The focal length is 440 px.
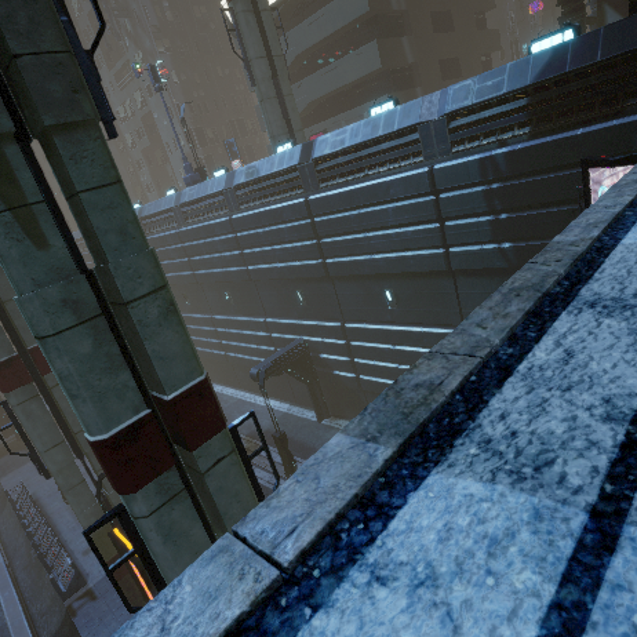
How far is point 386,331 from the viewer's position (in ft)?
63.1

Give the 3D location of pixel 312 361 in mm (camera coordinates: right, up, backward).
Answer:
(-397, -2353, -23651)

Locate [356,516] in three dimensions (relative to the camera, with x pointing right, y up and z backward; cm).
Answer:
(11, -62, -138)

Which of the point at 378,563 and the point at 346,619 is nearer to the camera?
the point at 346,619

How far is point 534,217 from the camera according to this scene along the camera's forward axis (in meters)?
13.3

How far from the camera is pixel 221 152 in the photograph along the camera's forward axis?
170ft

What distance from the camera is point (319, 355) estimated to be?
76.3ft

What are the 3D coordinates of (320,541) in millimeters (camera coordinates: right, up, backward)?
(3, -664, -1305)

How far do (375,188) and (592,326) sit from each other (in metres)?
15.3

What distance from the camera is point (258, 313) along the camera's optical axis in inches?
1015

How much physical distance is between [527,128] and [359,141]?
19.6 feet

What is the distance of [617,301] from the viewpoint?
7.15 feet

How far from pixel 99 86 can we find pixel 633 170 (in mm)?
7260

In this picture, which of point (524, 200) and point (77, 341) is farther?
point (524, 200)

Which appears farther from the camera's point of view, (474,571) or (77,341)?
(77,341)

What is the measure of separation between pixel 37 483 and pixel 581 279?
3290 centimetres

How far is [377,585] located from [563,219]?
13951mm

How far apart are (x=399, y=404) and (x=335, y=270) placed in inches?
712

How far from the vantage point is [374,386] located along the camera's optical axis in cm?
2132

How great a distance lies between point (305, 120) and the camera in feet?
111

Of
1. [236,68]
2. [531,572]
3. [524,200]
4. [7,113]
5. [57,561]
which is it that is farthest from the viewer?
[236,68]

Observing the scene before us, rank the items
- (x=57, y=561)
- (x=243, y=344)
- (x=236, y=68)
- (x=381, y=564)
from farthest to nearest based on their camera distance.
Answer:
(x=236, y=68), (x=243, y=344), (x=57, y=561), (x=381, y=564)

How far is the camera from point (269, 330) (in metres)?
25.3
